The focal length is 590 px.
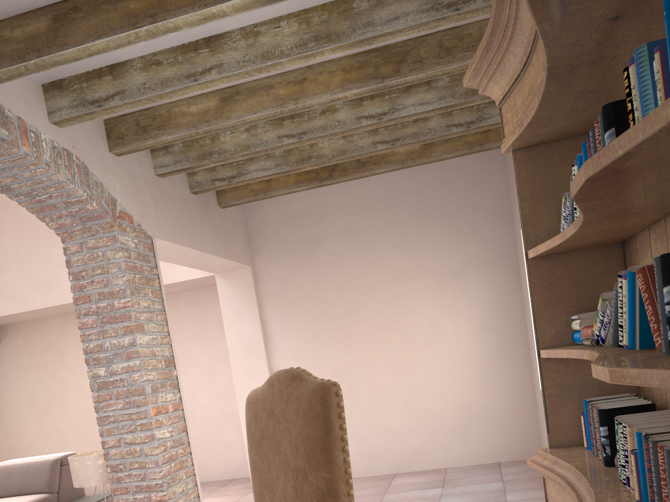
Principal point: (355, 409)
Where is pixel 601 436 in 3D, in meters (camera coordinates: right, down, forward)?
(0.60, 0.07, 1.44)

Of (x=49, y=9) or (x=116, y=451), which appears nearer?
(x=49, y=9)

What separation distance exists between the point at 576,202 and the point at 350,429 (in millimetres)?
5003

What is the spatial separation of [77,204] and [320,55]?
164cm

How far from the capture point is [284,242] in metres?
5.82

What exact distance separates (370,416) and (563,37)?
16.0 feet

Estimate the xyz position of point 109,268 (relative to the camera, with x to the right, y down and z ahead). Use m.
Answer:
(-1.53, -0.88, 3.69)

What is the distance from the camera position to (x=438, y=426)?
575 cm

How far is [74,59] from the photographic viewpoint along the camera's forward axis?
2.60 m

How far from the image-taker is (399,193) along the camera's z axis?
18.2 feet

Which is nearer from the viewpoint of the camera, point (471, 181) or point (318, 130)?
point (318, 130)

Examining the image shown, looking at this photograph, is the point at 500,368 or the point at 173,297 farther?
the point at 173,297

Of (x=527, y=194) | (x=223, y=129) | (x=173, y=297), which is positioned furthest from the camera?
(x=173, y=297)

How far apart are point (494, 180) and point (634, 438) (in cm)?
478

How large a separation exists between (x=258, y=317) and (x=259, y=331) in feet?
0.46

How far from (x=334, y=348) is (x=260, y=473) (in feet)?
13.0

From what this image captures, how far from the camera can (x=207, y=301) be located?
6767mm

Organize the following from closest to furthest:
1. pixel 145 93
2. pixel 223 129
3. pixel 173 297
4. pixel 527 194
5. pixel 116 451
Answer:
pixel 527 194 < pixel 145 93 < pixel 223 129 < pixel 116 451 < pixel 173 297

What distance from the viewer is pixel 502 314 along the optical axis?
5.50m

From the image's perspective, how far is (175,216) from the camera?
4.42 meters

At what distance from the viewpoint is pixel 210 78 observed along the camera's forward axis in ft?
9.70

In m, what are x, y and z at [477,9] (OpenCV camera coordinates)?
(0.56, -1.82, 2.70)

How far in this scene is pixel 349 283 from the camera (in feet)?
18.9
